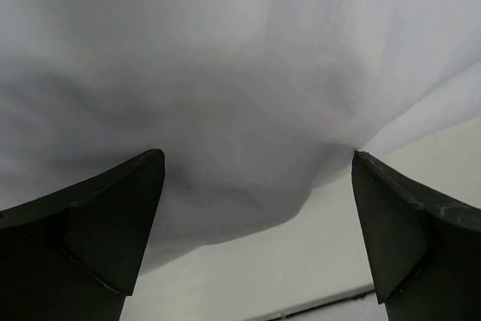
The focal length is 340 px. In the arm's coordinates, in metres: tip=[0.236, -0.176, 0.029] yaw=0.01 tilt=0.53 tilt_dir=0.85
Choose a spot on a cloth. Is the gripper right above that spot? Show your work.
Cloth: pixel (258, 46)
Going straight down, the gripper lands at: (243, 136)
Offset right in the image: about 0.008 m
Offset up in the image: about 0.045 m
Image right, in the arm's axes = (cos(yaw), sin(yaw)) = (cos(0.01), sin(0.01)) = (1.000, 0.010)
Image up, in the arm's axes = (-sin(yaw), cos(yaw)) = (-0.010, 1.000)
Move = offset right * image right + offset up * image up = 0.008 * (1.000, 0.010) + 0.045 * (-0.010, 1.000) = (0.008, 0.045) m
Goal = tip + move = (0.236, -0.176) + (0.008, 0.045) = (0.244, -0.131) m
Distance to move = sqrt(0.008^2 + 0.045^2) = 0.046 m
Lined up (within 0.02 m)? 0.046 >= 0.02, so no
